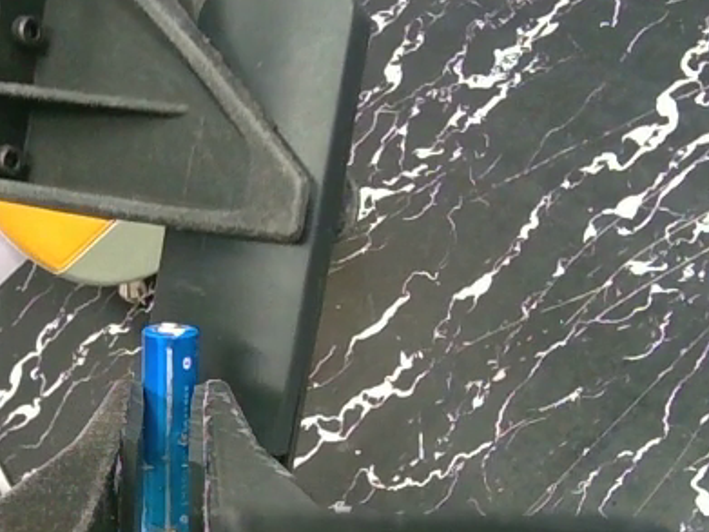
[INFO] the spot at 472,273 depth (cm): 56.6
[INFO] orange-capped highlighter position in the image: Not found
